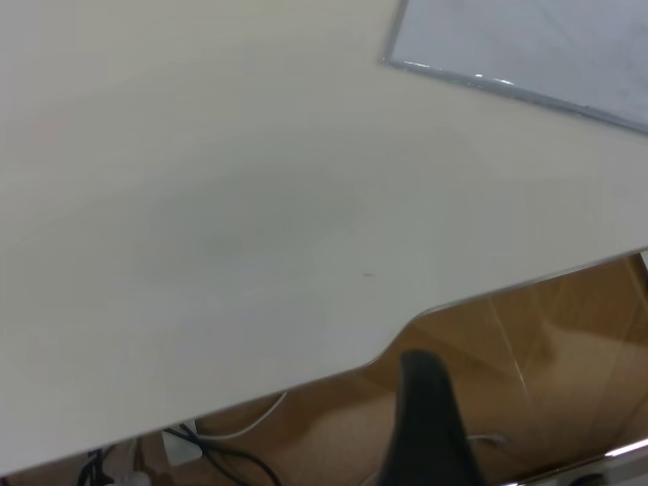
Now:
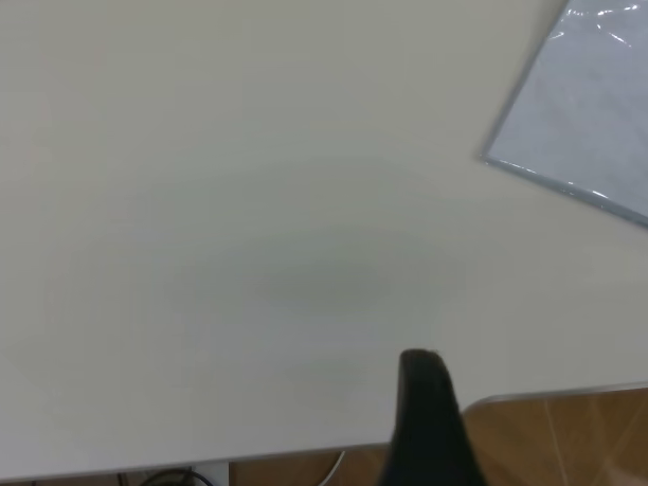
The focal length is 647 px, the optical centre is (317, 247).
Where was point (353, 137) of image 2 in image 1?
[247, 59]
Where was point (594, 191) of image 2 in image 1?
[502, 80]
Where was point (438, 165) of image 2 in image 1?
[343, 77]
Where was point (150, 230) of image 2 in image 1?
[46, 199]
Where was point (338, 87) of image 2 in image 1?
[221, 5]
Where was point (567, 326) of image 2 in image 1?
[492, 225]
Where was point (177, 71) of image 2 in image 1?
[37, 13]
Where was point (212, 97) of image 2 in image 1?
[83, 38]
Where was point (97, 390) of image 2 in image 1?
[27, 380]
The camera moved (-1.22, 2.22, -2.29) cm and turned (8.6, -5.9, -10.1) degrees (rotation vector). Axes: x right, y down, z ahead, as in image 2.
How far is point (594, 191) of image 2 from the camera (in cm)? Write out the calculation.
In image 1: (502, 80)
Lens distortion: small
With the camera's turn undone = (502, 80) rotated by (-8.6, 5.9, 10.1) degrees = (590, 217)
Parallax in y = 217 − 191 = 26 px
Pixels from centre = 217 − 247 = -30 px
Depth = (focal length × move down − pixels from centre × move ahead) / parallax = (647 × 2.22 − (-30) × (-2.29)) / 26 = (1436.34 − 68.7) / 26 = 1367.64 / 26 = 52.6 cm
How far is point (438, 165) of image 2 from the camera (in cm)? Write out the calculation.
In image 1: (343, 77)
Lens distortion: small
With the camera's turn undone = (343, 77) rotated by (-8.6, 5.9, 10.1) degrees = (429, 189)
Parallax in y = 189 − 165 = 24 px
Pixels from centre = 189 − 247 = -58 px
Depth = (focal length × move down − pixels from centre × move ahead) / parallax = (647 × 2.22 − (-58) × (-2.29)) / 24 = (1436.34 − 132.82) / 24 = 1303.52 / 24 = 54.3 cm
